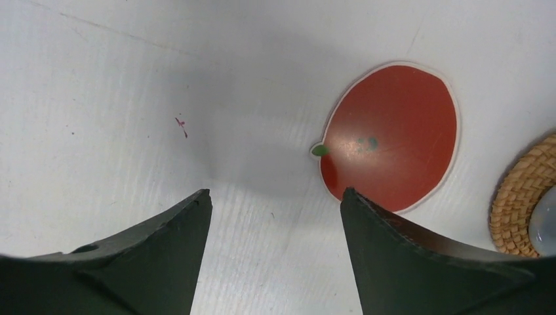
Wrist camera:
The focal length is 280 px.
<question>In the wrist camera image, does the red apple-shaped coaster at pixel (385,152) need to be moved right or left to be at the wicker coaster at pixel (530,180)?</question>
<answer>right</answer>
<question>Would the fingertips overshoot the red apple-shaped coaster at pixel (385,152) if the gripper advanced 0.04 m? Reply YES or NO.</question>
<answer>YES</answer>
